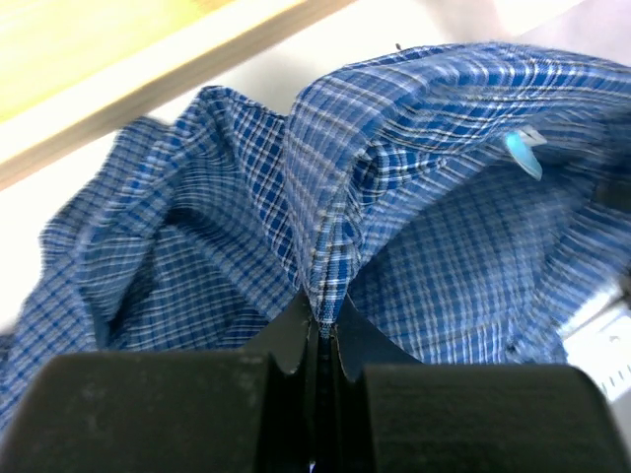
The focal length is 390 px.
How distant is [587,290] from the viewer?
7.75 inches

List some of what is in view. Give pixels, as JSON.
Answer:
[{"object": "shirt", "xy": [414, 187]}]

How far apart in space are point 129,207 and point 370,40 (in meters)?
0.20

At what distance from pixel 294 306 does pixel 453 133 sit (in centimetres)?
7.5

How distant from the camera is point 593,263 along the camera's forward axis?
192mm

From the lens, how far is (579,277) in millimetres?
196

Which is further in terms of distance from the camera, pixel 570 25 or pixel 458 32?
pixel 458 32

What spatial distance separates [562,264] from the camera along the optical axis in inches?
7.77

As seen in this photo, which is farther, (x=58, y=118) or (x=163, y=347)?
(x=163, y=347)

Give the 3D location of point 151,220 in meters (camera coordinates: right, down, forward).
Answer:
(-0.100, -0.010, 0.227)

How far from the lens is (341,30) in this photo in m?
0.28

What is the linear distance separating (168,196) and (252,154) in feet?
0.24

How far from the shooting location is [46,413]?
0.03 m

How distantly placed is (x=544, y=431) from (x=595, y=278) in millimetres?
204

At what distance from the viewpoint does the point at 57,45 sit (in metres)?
0.24

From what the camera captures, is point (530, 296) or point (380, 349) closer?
point (380, 349)

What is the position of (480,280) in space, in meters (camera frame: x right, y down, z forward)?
(0.080, 0.022, 0.193)

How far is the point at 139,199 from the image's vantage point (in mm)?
215
